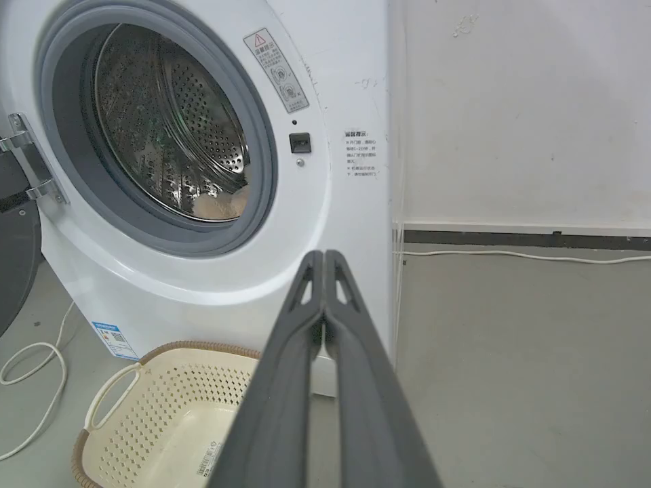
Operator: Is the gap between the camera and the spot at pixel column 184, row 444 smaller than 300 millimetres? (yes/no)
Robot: No
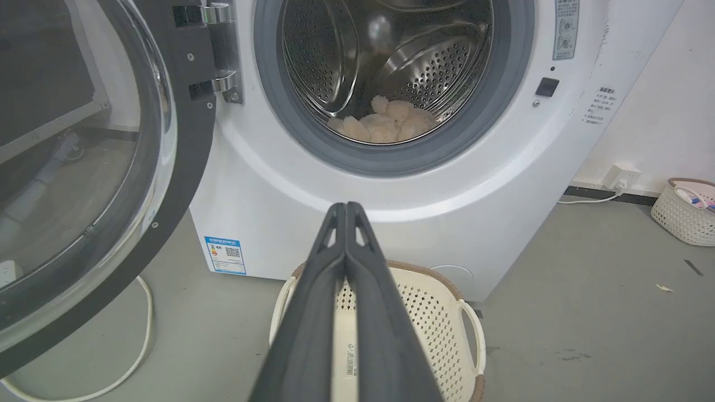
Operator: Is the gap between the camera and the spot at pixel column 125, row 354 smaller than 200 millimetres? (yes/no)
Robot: No
